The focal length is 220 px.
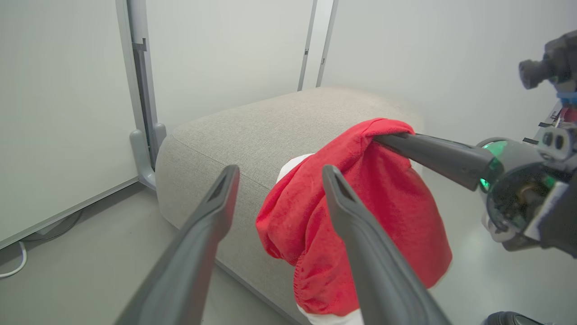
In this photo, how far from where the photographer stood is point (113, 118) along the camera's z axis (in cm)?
60.4

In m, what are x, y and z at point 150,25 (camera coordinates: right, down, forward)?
(-0.391, -0.374, 0.602)

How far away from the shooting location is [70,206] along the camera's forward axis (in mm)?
577

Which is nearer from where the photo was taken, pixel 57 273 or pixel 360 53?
pixel 57 273

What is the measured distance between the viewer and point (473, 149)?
13.6cm

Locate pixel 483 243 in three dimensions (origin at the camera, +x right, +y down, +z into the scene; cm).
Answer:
(75.8, 33.9, 81.7)

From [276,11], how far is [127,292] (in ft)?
3.918

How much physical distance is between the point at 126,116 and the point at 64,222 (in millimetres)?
363

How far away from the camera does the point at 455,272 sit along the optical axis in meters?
0.681

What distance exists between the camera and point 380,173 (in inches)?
6.64

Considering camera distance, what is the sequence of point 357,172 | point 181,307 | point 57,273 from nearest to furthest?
point 181,307
point 357,172
point 57,273

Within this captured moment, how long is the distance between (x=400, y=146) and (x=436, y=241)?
0.075 m

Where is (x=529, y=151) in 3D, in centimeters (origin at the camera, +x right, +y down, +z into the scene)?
(13.4, -0.3, 11.5)

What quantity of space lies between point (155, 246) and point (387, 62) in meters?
1.394

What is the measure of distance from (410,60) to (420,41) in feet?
0.329

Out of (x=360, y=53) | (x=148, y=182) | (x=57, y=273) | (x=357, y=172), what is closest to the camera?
(x=357, y=172)

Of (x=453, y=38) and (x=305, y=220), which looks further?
(x=453, y=38)

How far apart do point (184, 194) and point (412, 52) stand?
4.342ft

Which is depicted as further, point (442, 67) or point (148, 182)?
point (442, 67)

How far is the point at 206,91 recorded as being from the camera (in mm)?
865

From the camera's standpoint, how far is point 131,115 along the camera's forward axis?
64.9cm

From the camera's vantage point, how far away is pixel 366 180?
0.173 meters

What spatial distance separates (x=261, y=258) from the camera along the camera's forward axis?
38.7cm
